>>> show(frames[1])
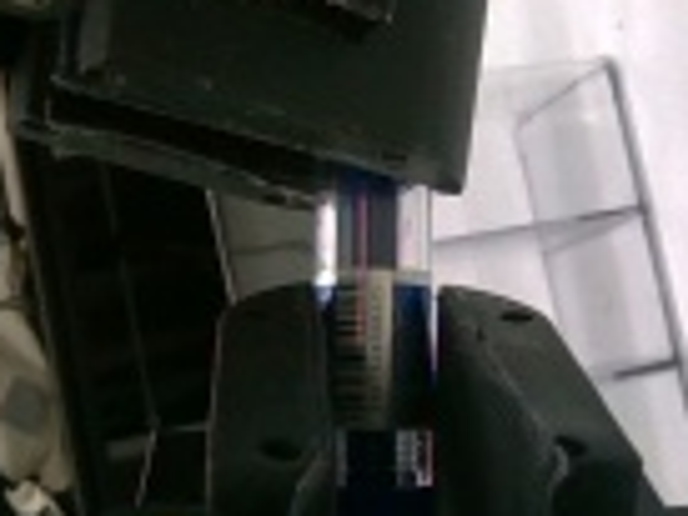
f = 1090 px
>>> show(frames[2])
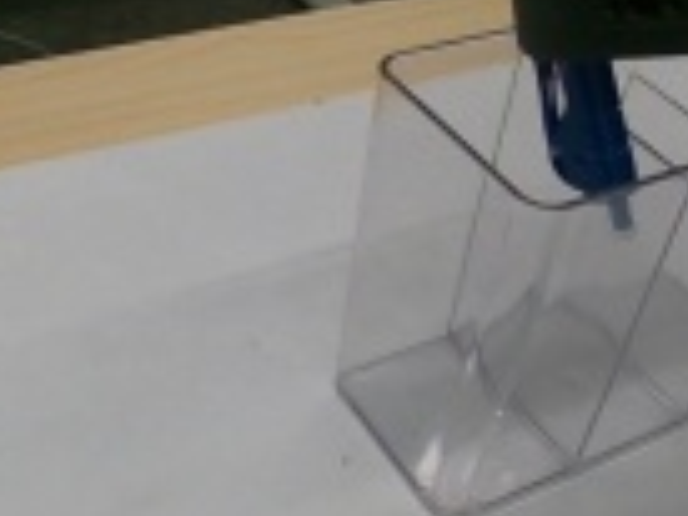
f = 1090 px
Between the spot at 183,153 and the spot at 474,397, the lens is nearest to the spot at 474,397.
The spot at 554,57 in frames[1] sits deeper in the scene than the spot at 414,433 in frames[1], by 224 mm.
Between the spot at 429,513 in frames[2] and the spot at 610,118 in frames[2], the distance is 112 mm.
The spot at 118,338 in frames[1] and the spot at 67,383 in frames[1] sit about 594 mm from each other.
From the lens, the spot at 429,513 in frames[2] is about 275 mm away.
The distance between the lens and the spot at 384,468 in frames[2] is 284 mm.
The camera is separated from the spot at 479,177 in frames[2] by 221 mm.
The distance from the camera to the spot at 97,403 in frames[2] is 291 mm.
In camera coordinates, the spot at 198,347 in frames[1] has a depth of 1762 mm.
